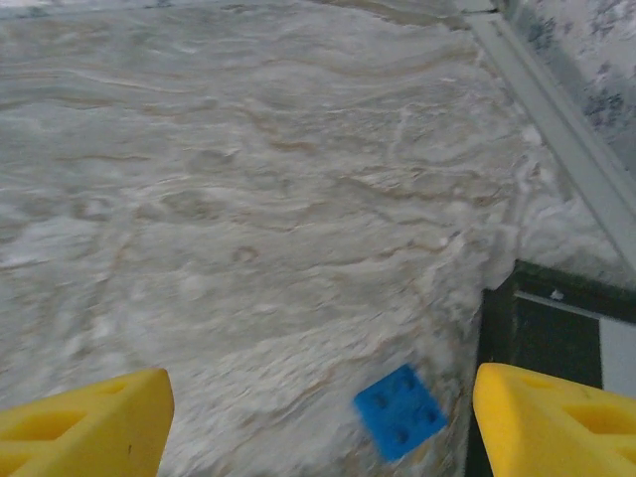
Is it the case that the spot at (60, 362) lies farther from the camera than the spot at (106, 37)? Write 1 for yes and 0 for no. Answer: 0
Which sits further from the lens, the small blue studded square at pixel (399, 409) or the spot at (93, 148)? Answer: spot at (93, 148)
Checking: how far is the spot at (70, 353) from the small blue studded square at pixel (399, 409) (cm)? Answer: 17.1
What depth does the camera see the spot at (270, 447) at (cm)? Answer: 18.6
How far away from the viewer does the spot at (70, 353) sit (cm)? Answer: 20.3
